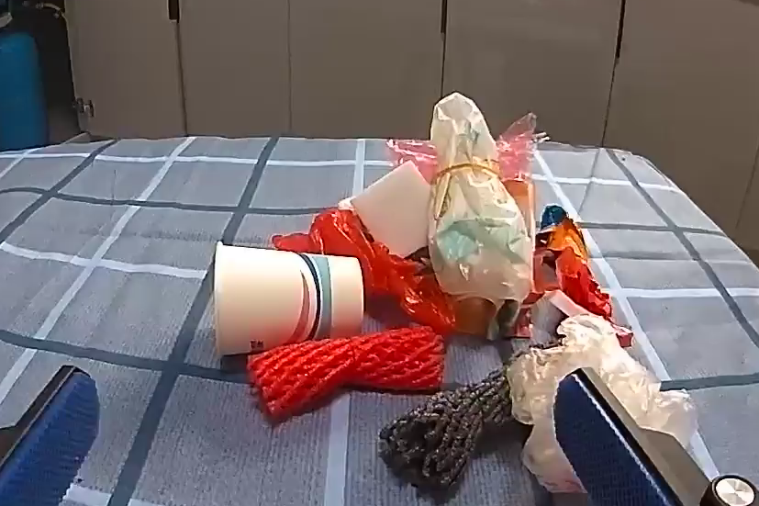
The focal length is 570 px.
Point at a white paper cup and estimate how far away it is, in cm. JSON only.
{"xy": [287, 301], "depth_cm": 32.3}
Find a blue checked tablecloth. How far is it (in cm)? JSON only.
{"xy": [159, 494], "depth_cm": 24.9}
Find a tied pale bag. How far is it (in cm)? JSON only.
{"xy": [475, 209], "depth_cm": 34.7}
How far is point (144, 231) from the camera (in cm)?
48.4
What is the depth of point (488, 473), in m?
0.260
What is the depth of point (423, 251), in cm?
40.5
